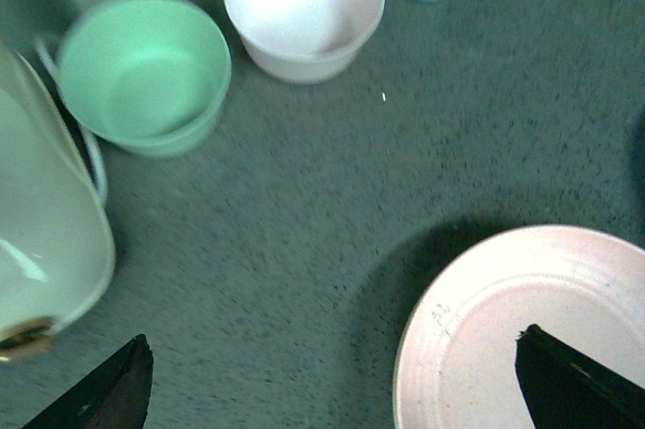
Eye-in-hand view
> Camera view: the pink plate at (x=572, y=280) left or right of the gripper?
right
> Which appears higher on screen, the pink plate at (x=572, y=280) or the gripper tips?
the pink plate at (x=572, y=280)
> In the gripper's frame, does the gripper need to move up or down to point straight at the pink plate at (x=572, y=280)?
down
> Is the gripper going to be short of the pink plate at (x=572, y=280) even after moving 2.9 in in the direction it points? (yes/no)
yes
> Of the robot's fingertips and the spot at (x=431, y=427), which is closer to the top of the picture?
the robot's fingertips
